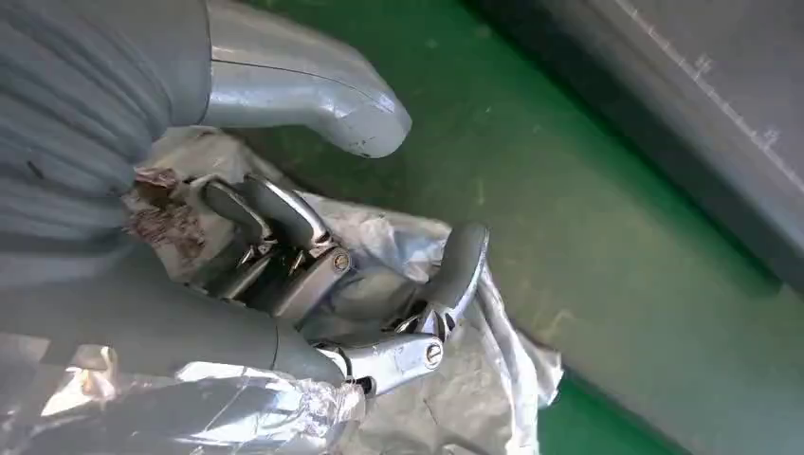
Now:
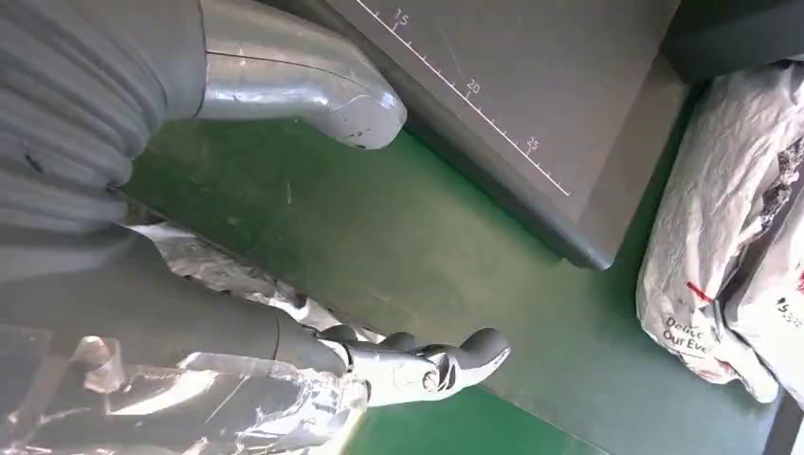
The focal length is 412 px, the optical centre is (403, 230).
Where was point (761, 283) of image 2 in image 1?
out of view
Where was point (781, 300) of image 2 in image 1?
out of view
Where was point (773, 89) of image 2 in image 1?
out of view
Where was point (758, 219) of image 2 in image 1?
out of view
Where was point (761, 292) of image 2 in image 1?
out of view
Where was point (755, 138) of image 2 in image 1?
out of view
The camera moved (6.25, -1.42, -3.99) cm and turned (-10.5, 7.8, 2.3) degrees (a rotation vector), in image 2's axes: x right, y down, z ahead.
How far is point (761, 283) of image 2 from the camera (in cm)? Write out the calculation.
Same point in image 1: out of view, so can't triangulate
Estimated depth: about 28.2 cm
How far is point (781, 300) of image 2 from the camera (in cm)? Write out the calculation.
Same point in image 1: out of view, so can't triangulate
Estimated depth: about 28.3 cm
